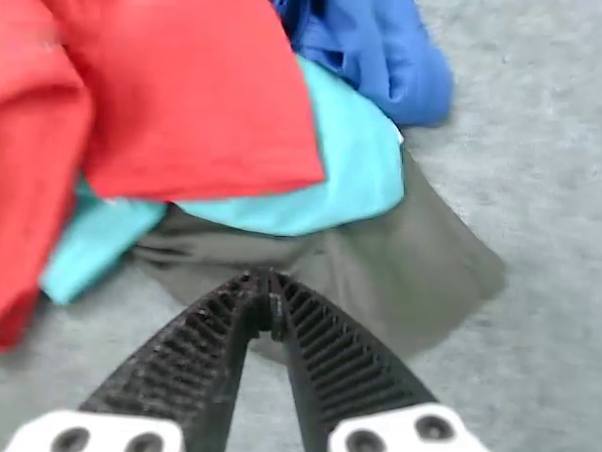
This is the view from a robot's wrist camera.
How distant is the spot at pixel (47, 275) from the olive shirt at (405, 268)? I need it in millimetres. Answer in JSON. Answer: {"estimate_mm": 187}
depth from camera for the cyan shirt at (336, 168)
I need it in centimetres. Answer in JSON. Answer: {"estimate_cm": 23.3}
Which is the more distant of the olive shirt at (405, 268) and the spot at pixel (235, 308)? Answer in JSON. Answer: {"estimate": "olive shirt at (405, 268)"}
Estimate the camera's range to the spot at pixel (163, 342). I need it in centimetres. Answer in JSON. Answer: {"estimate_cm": 9.8}
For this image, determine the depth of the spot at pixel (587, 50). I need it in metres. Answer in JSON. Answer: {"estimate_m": 0.296}
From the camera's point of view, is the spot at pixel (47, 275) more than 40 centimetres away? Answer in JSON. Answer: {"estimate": false}
